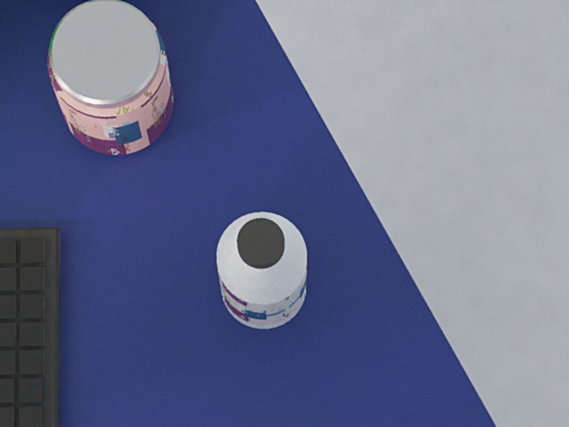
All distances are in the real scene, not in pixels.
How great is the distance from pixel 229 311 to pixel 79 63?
20.5 centimetres

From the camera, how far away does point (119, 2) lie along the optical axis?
1.48m

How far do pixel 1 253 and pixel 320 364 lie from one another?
0.748ft

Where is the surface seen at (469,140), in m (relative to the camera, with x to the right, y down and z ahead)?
(0.183, -0.072, 2.257)

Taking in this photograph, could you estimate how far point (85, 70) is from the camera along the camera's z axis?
4.807 ft

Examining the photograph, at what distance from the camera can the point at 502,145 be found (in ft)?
7.40

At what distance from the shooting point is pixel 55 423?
4.984 ft

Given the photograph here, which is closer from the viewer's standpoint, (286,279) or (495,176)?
(286,279)

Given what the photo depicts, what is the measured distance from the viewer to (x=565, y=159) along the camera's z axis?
2.25 meters

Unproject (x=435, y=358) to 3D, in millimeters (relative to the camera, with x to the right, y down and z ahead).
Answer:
(102, 98, 1542)

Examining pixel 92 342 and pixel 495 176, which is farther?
pixel 495 176

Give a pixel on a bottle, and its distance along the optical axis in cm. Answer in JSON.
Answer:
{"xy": [262, 269], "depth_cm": 143.2}

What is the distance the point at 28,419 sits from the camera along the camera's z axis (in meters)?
1.52

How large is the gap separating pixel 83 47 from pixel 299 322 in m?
0.24

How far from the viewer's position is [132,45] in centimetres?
146.9

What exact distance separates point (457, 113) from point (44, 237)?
0.80 m

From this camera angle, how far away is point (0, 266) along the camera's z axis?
5.066ft

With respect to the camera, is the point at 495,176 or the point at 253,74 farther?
the point at 495,176
